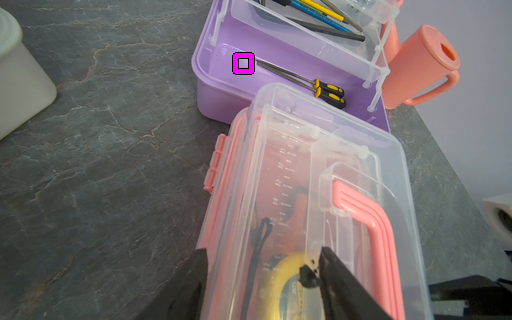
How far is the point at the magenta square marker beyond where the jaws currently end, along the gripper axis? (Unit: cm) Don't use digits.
twenty-seven centimetres
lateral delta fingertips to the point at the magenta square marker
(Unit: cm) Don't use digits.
two centimetres left
